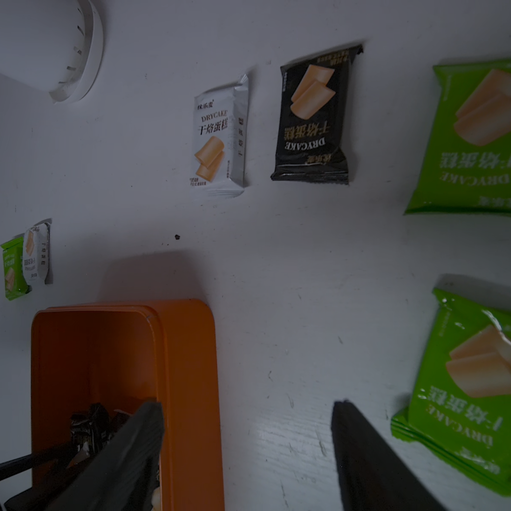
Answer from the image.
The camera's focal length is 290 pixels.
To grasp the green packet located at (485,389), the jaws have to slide right.
